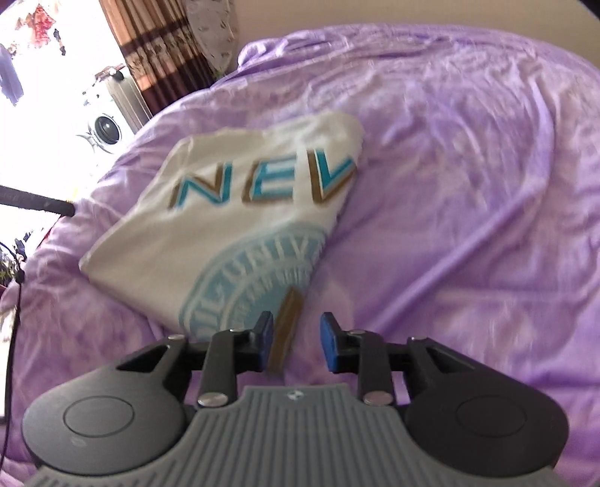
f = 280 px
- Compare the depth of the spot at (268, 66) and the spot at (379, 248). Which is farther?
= spot at (268, 66)
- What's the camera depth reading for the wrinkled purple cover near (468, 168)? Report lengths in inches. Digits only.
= 10.7
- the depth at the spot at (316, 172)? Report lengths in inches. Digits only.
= 11.1
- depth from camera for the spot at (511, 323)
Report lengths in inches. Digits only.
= 5.9
